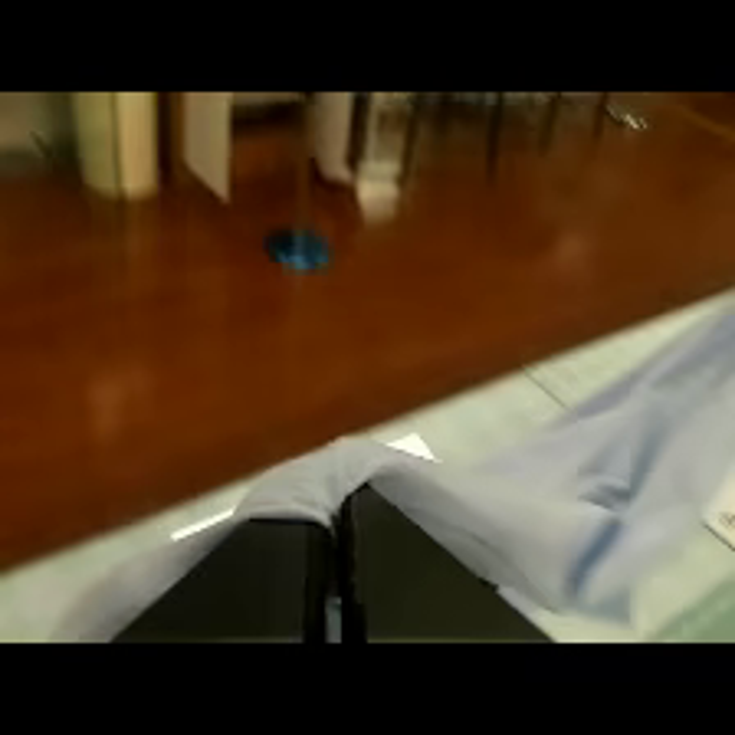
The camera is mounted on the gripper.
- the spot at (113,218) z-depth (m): 1.3
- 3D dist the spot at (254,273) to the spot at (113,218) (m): 0.3
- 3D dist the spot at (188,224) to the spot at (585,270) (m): 0.7
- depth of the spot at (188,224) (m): 1.3
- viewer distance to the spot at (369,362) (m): 1.1
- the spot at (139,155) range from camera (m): 1.3
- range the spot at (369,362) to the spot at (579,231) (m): 0.7
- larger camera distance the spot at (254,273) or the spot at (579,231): spot at (579,231)
